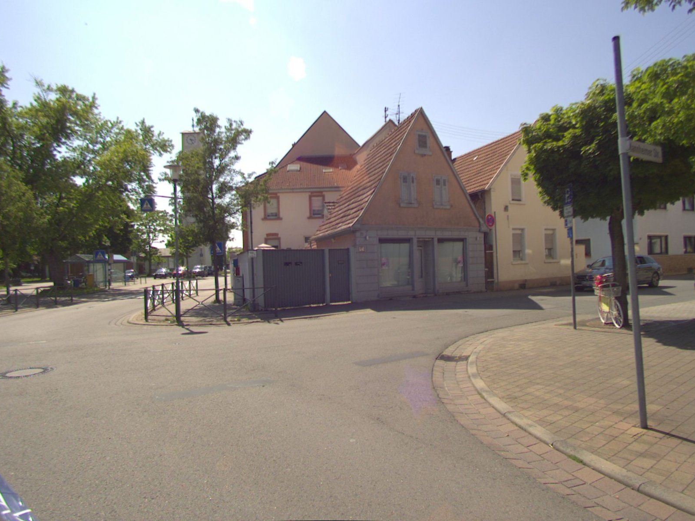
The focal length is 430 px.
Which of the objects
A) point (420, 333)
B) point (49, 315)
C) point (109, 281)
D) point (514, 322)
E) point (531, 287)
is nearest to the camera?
point (420, 333)

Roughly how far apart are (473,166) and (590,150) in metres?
16.1

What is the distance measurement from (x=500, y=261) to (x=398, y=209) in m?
6.20

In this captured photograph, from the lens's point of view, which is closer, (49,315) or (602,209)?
(602,209)

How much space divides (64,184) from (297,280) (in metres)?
23.6

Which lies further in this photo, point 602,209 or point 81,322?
point 81,322

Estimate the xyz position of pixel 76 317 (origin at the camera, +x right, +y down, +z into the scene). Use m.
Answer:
(-9.97, 2.03, 15.59)

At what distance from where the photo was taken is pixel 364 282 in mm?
16302

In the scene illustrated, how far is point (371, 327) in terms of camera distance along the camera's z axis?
412 inches

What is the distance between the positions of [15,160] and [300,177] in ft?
68.7

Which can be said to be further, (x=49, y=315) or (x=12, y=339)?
(x=49, y=315)

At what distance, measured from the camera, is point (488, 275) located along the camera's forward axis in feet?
64.5

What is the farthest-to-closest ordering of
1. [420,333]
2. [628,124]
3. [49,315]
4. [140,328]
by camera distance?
[49,315], [140,328], [420,333], [628,124]

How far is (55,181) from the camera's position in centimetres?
2691

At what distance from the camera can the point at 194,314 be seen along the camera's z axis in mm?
14423

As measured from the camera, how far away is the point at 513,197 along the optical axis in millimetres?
20846

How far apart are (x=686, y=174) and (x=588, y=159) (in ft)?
5.59

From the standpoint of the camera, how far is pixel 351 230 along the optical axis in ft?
53.0

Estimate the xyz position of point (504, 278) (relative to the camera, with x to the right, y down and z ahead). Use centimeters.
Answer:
(718, 83, 2023)

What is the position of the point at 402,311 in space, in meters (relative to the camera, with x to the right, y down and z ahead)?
(1.76, 1.60, 13.89)

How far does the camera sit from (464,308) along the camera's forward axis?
45.3 ft

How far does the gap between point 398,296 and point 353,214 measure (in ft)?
12.0

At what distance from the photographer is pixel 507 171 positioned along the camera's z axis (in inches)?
812
